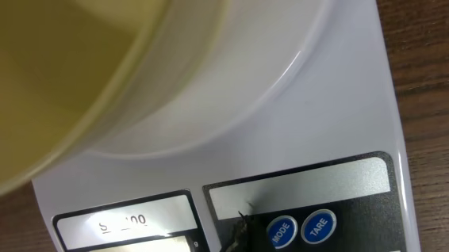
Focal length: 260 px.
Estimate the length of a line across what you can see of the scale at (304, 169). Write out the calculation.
Actual size ≈ 15.1 cm
Edge pixels: (35, 193), (403, 139)
Apparent size = sqrt((403 - 35)^2 + (193 - 139)^2) = 372 px
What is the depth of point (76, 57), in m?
0.083
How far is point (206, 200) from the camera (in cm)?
10.1
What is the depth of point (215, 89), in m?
0.079
